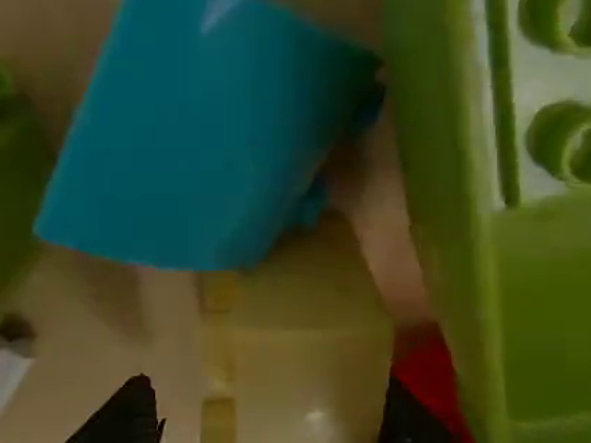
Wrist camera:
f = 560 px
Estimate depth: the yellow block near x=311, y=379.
Somewhere near 72 mm.
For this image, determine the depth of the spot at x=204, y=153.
The depth is 61 mm.
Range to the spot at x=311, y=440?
That's 76 mm.
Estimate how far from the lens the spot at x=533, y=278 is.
Its depth is about 64 mm.
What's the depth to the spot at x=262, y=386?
Somewhere near 72 mm.
